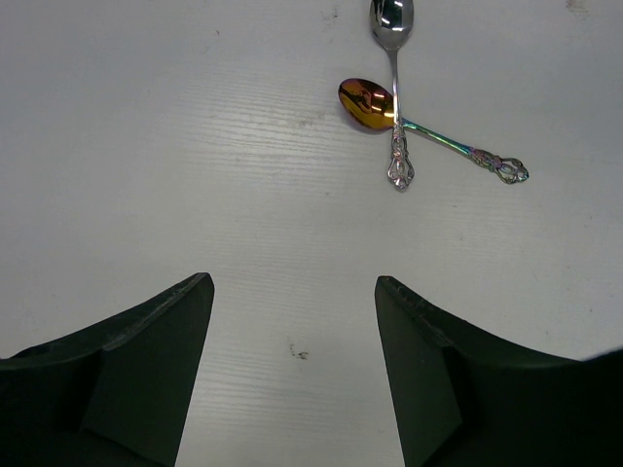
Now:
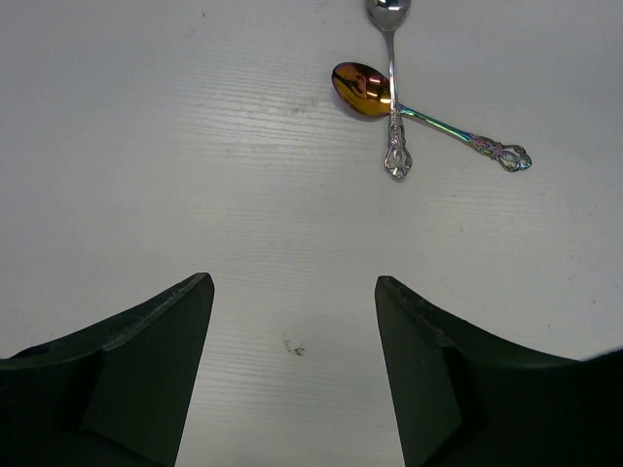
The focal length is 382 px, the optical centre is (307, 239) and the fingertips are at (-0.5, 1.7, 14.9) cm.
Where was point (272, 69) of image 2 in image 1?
[281, 84]
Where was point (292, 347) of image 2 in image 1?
[296, 351]
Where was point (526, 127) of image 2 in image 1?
[522, 142]
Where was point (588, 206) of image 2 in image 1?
[583, 218]
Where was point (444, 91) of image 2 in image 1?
[445, 107]
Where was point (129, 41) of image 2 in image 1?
[146, 55]
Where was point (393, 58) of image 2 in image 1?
[396, 75]
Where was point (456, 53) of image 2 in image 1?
[456, 72]
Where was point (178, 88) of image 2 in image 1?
[191, 100]
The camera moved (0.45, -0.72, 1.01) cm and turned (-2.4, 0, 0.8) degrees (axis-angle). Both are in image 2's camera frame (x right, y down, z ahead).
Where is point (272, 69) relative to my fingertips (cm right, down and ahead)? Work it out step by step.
Match in image 1: (281, 84)
Lens distortion: small
With the camera's turn undone = (281, 84) rotated by (2.4, 0, -0.8) degrees = (278, 65)
Parallax in x = 278 - 272 = 6 px, too small to triangulate
Depth by eye: about 28.6 cm
Right of the camera = (x - centre x) * depth / focal length = (272 - 307) * 28.6 / 382 = -2.6 cm
Down from the camera = (y - centre y) * depth / focal length = (69 - 239) * 28.6 / 382 = -12.7 cm
Offset = (right, down, depth) - fingertips = (-2.6, -12.7, 28.6) - (-0.5, 1.7, 14.9) = (-2.1, -14.4, 13.7) cm
Between the fingers? no
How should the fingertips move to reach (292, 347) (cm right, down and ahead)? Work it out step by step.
Match in image 1: (296, 351)
Lens distortion: small
With the camera's turn undone = (296, 351) rotated by (2.4, 0, -0.8) degrees = (298, 334)
Parallax in y = 334 - 347 = -13 px
Pixels from centre = 334 - 239 = 95 px
Depth = (focal length * move down - pixels from centre * move ahead) / parallax = (382 * (-0.72) - 95 * 1.01) / (-13) = (-275.04 - 95.95) / (-13) = -370.99 / (-13) = 28.5 cm
Right of the camera = (x - centre x) * depth / focal length = (292 - 307) * 28.5 / 382 = -1.1 cm
Down from the camera = (y - centre y) * depth / focal length = (347 - 239) * 28.5 / 382 = 8.1 cm
Offset = (right, down, depth) - fingertips = (-1.1, 8.1, 28.5) - (-0.5, 1.7, 14.9) = (-0.6, 6.4, 13.6) cm
Between the fingers? no
